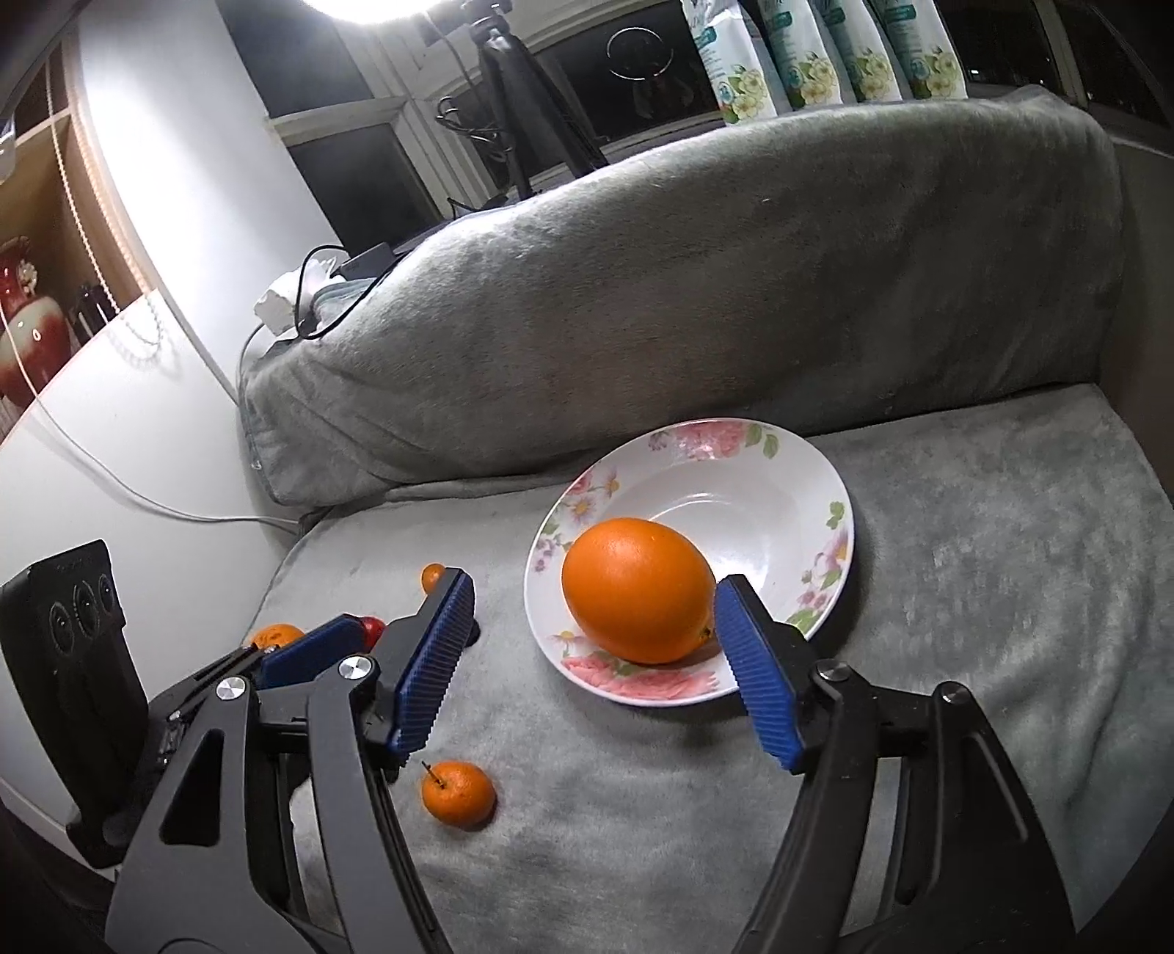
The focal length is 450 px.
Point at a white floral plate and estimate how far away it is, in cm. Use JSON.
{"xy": [778, 478], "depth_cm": 24.1}
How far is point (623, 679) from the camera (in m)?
0.189
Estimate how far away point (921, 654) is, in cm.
14.8
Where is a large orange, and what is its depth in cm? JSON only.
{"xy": [635, 588], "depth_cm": 18.1}
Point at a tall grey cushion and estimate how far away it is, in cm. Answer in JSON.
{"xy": [697, 292], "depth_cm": 23.0}
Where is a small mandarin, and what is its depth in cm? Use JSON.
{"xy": [457, 792], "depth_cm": 16.8}
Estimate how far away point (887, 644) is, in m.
0.161
